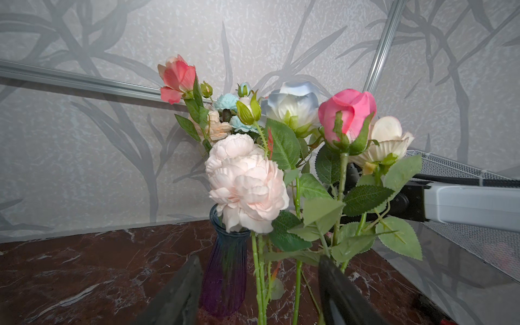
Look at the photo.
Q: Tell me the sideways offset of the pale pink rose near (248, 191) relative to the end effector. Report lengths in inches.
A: Left: 0.3 in
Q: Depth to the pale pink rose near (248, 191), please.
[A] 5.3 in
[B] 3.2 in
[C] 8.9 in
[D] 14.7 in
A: A
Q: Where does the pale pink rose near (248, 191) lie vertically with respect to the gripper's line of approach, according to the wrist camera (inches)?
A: Up: 0.3 in
